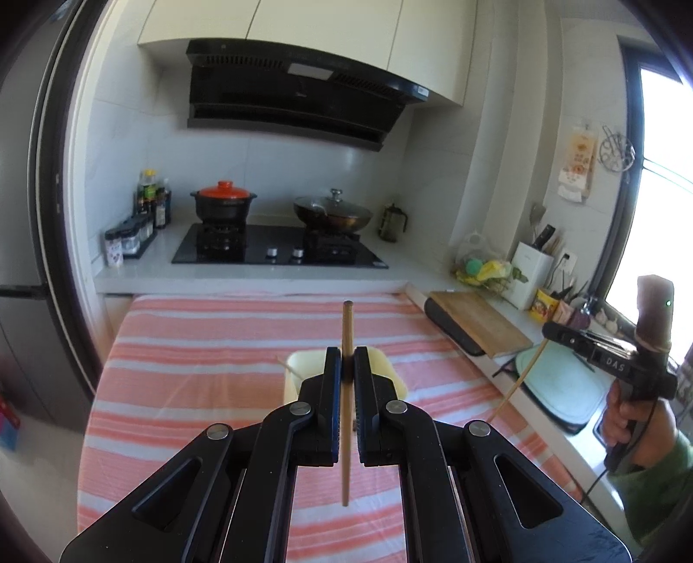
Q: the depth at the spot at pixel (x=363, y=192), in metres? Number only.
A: 1.301
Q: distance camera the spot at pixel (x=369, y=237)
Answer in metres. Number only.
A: 1.307
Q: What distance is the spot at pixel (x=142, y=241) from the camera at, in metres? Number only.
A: 0.714
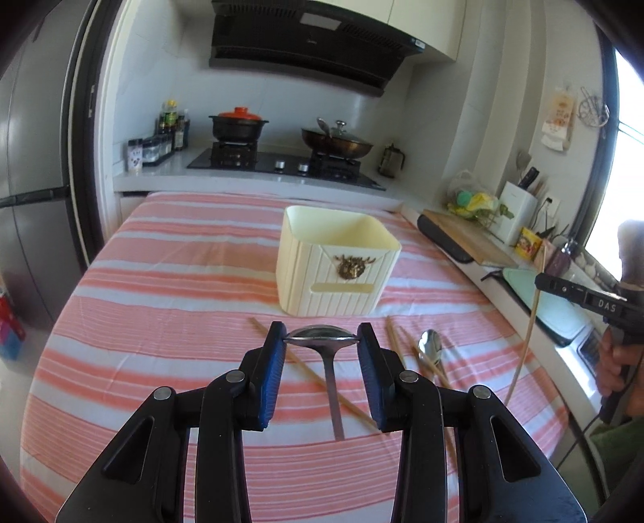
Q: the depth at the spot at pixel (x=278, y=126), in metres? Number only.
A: 1.108
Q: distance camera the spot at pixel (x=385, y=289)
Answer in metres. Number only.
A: 0.461
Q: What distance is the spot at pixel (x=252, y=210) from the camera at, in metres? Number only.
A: 0.629
